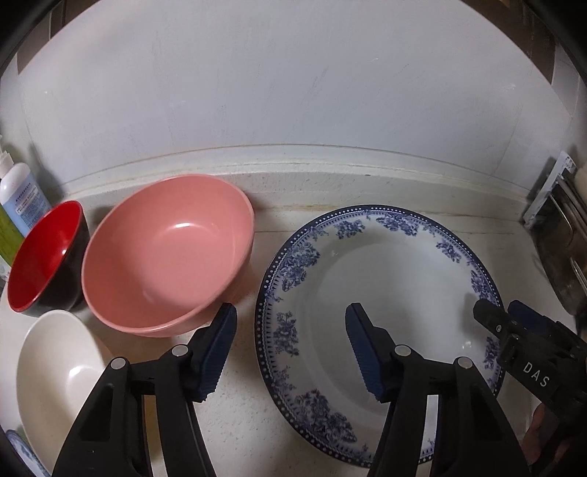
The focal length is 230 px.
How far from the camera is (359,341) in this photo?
0.09 metres

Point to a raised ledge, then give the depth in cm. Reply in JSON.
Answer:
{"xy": [294, 161], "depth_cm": 18.3}

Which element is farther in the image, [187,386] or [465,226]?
[465,226]

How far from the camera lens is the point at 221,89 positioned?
132mm

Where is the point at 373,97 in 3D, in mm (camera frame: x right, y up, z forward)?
(66, 121, 140)

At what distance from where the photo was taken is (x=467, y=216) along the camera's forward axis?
224mm

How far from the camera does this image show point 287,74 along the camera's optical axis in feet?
0.42

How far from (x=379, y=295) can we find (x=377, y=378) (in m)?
0.10

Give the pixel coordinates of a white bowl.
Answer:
(55, 378)

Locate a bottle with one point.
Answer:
(20, 195)

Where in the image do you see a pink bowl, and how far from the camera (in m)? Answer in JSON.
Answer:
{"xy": [165, 253], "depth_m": 0.161}

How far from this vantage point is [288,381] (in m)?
0.12

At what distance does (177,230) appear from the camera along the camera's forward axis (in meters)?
0.17

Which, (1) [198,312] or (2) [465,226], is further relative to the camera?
(2) [465,226]

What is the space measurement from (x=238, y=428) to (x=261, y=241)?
0.14m

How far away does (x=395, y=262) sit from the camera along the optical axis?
177 mm

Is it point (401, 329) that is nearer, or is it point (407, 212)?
point (401, 329)

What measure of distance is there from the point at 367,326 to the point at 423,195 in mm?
178

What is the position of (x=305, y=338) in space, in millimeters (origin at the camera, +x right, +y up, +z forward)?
(10, -58, 139)

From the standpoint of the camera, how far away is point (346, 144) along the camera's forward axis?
0.580 ft

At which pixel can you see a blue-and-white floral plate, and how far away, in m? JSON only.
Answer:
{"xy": [385, 272], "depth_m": 0.172}

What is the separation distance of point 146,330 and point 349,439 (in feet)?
0.41

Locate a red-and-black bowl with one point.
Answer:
(44, 257)
